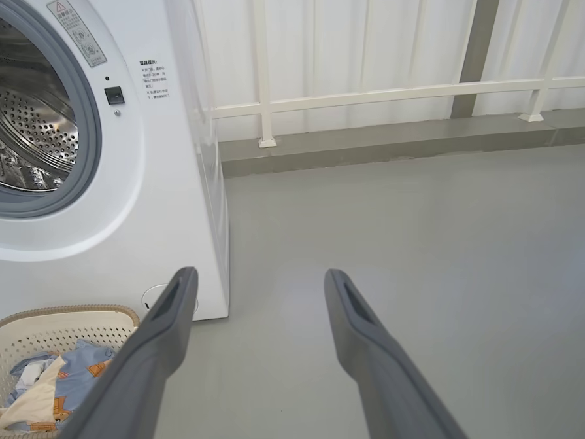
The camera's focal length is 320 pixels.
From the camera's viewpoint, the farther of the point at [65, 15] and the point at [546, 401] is the point at [546, 401].
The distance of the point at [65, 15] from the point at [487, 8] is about 131.9 centimeters.
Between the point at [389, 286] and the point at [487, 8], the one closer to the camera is the point at [389, 286].
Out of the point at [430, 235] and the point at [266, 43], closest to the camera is the point at [430, 235].
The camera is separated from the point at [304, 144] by 133.5 centimeters.
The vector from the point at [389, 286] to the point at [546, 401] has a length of 30.6 centimeters.
